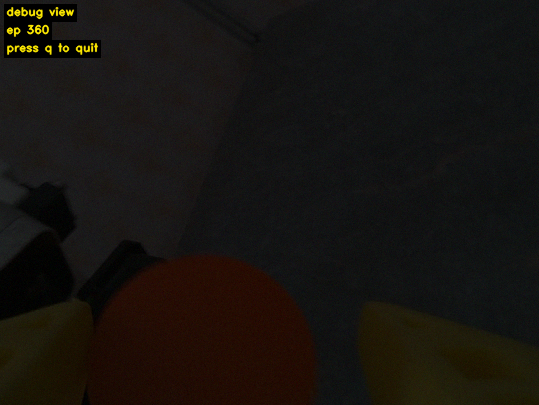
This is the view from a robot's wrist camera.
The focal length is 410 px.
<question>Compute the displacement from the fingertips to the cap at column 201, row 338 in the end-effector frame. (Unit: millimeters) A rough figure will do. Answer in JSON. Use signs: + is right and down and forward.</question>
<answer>{"right_mm": -6, "down_mm": 5, "forward_mm": -1}</answer>
